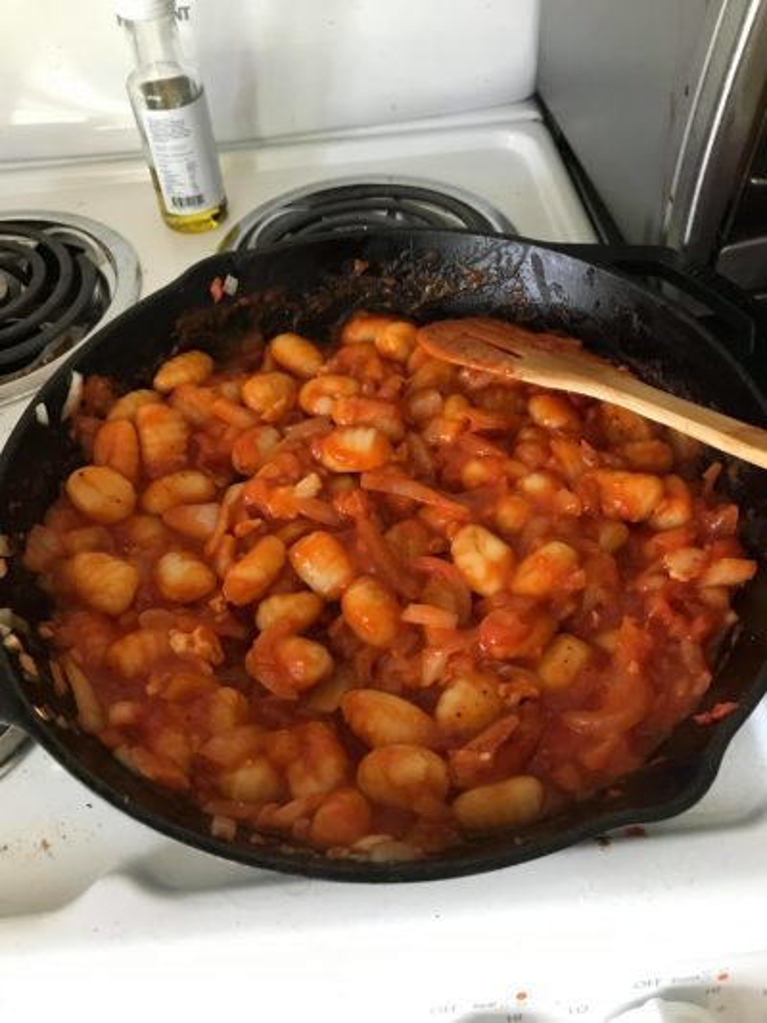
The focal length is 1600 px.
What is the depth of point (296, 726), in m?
0.909
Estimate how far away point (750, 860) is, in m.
0.836
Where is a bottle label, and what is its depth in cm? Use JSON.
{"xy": [185, 156], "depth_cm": 112.2}
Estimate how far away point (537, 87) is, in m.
1.275
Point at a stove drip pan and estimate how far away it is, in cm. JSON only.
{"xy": [363, 210], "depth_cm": 116.6}
